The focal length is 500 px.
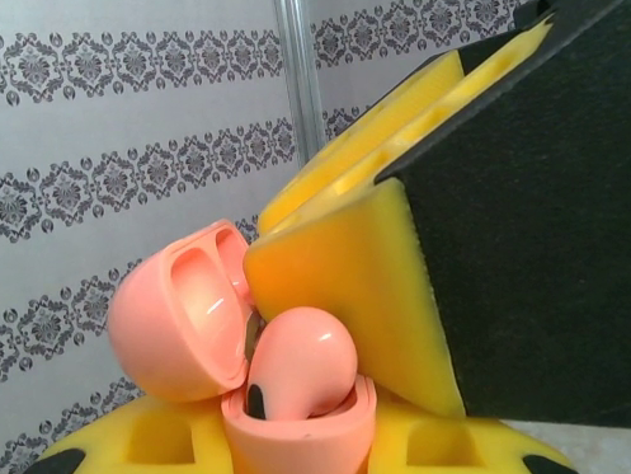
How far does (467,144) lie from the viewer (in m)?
0.061

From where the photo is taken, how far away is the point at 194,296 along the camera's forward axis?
7.5 cm

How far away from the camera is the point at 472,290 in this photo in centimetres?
6.7

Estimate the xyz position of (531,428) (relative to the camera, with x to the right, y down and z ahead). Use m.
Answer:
(0.246, 0.218, 0.583)

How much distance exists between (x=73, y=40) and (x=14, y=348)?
0.336m

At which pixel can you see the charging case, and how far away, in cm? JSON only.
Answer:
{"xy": [173, 327], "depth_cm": 5.9}

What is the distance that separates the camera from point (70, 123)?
535 mm

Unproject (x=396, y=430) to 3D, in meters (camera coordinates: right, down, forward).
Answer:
(0.011, 0.026, 0.069)

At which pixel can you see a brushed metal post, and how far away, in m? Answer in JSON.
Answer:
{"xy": [288, 23], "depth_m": 0.762}

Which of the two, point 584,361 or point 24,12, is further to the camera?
point 24,12

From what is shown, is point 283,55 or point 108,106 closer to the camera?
point 108,106

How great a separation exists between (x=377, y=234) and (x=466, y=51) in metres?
0.067

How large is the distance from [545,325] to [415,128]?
3.4cm

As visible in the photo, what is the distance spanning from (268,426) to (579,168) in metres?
0.049

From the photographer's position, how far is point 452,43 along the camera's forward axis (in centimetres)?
64.1

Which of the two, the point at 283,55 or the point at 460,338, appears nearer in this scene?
the point at 460,338

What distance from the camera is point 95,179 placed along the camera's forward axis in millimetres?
564

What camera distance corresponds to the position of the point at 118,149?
582 millimetres

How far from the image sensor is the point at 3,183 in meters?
0.488
